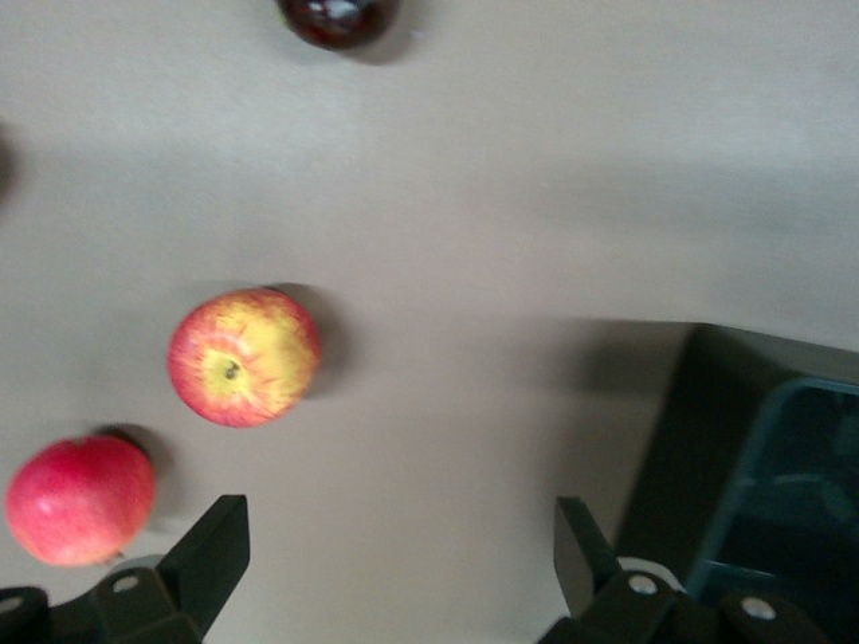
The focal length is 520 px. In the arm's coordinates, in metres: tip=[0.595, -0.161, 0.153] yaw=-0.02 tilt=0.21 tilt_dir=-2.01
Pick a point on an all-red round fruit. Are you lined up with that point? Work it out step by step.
All-red round fruit: at (81, 499)
Spot straight below the gripper: (438, 358)
Error right in the picture ≈ -0.205 m
Error up in the picture ≈ -0.070 m
Picture right, in the arm's axes = (cos(yaw), sin(yaw)) = (cos(-0.02), sin(-0.02)) = (1.000, -0.020)
Picture up, in the arm's axes = (-sin(yaw), cos(yaw)) = (0.020, 1.000)
Move = error right * picture right + error up * picture up = -0.205 * (1.000, -0.020) + (-0.070) * (0.020, 1.000) = (-0.206, -0.066) m
Goal = tip + move = (0.595, -0.161) + (-0.206, -0.066) = (0.389, -0.227) m
Distance to move = sqrt((-0.206)^2 + (-0.066)^2) = 0.216 m
Lined up (within 0.02 m)? 0.216 >= 0.02, so no
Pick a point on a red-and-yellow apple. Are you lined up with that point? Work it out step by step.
Red-and-yellow apple: at (244, 356)
Spot straight below the gripper: (438, 358)
Error right in the picture ≈ -0.090 m
Error up in the picture ≈ 0.022 m
Picture right, in the arm's axes = (cos(yaw), sin(yaw)) = (cos(-0.02), sin(-0.02)) = (1.000, -0.020)
Picture up, in the arm's axes = (-sin(yaw), cos(yaw)) = (0.020, 1.000)
Move = error right * picture right + error up * picture up = -0.090 * (1.000, -0.020) + 0.022 * (0.020, 1.000) = (-0.090, 0.024) m
Goal = tip + move = (0.595, -0.161) + (-0.090, 0.024) = (0.505, -0.137) m
Distance to move = sqrt((-0.090)^2 + 0.024^2) = 0.093 m
Lined up (within 0.02 m)? 0.093 >= 0.02, so no
